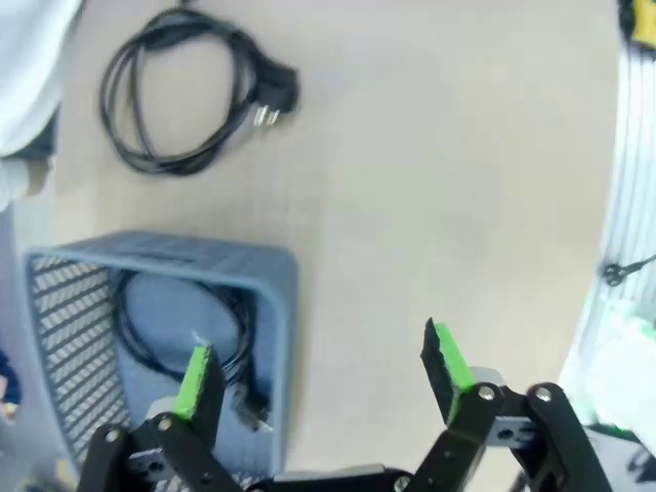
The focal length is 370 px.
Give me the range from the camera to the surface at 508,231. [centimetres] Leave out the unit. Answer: 32.0
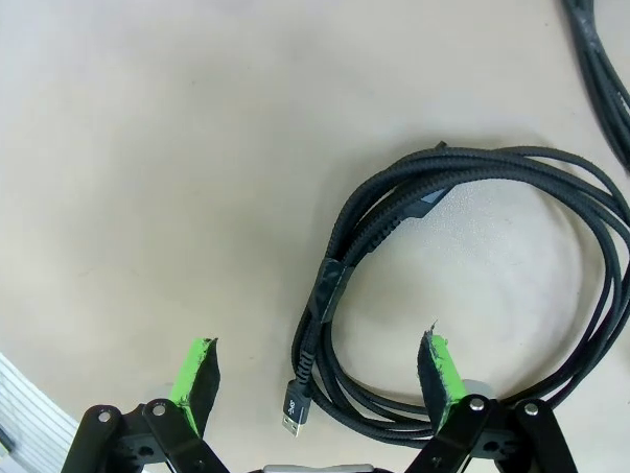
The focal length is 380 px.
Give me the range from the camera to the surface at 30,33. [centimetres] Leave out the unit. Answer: 14.8
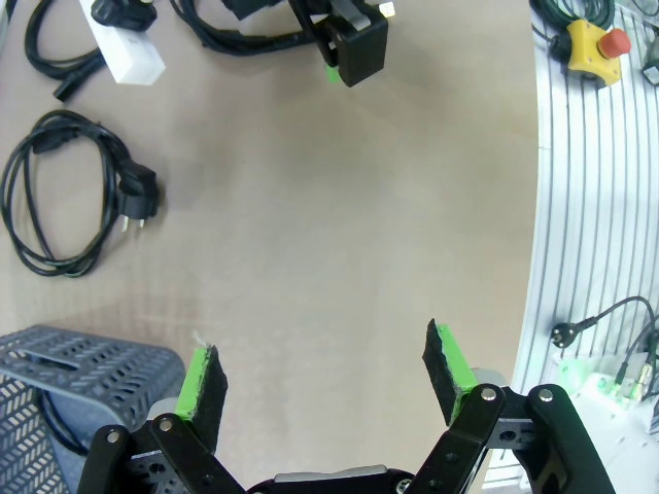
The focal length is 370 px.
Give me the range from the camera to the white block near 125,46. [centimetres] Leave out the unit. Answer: 13.3
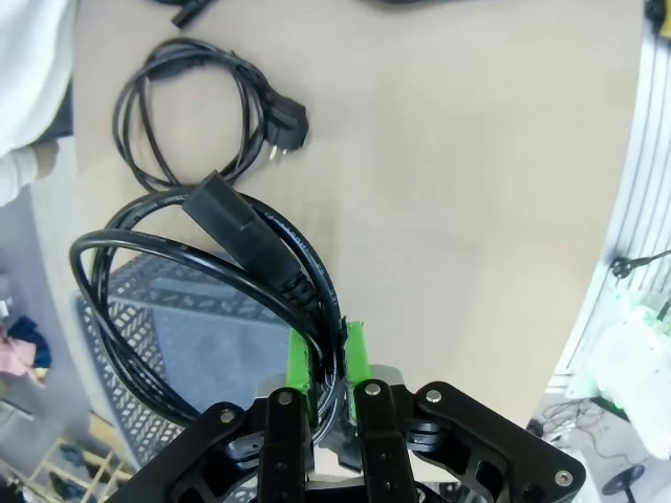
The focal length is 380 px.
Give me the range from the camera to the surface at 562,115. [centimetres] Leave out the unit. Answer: 29.6
